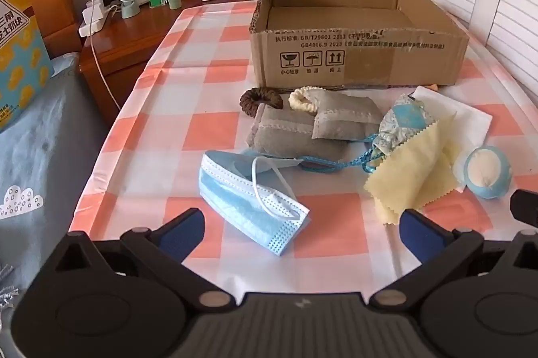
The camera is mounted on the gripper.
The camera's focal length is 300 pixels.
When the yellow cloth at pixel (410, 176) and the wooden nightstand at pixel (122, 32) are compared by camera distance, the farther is the wooden nightstand.
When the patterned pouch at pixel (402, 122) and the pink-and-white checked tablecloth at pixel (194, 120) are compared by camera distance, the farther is the pink-and-white checked tablecloth.
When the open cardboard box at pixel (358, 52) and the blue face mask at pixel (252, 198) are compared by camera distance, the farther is the open cardboard box.
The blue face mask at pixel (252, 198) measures 6.1 cm across.
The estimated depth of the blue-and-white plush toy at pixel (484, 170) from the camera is 21.7 cm.
